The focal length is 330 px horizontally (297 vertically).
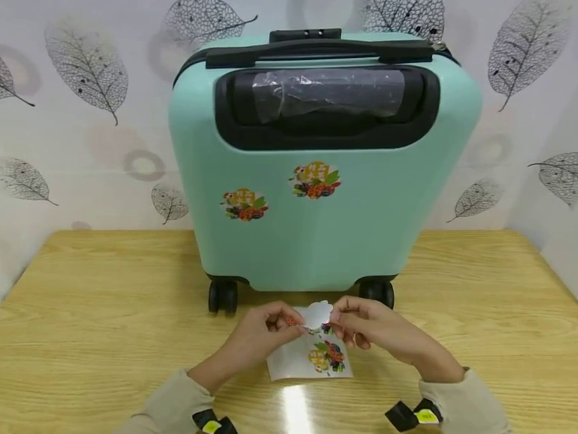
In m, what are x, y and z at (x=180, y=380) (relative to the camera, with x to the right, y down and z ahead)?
(-0.123, 0.205, 0.355)

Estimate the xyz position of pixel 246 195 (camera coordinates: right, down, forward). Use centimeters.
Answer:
(-4.9, -2.7, 37.2)

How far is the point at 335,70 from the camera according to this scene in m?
0.305

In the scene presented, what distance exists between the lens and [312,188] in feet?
1.214

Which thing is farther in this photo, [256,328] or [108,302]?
[108,302]

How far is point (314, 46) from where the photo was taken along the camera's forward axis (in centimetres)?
32.8

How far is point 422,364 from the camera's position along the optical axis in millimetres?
385

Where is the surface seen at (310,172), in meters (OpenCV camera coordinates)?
(0.022, -0.052, 0.354)

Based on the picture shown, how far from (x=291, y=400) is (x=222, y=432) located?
10.7 centimetres

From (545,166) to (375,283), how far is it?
1.262 feet

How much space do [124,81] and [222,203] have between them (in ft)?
0.866

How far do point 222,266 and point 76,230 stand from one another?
15.95 inches

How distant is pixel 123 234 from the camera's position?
67.3 centimetres

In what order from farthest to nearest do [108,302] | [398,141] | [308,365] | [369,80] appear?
[108,302]
[308,365]
[398,141]
[369,80]

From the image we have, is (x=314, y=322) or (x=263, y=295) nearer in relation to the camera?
(x=314, y=322)

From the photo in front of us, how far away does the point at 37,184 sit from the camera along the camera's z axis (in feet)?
1.898

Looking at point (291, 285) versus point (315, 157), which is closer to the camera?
point (315, 157)

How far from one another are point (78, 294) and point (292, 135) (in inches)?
19.70

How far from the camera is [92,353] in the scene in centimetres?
47.3

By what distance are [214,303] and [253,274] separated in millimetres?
91

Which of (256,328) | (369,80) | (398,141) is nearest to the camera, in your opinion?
(369,80)

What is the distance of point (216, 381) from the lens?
37.5 cm

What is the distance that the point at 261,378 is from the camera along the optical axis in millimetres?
463
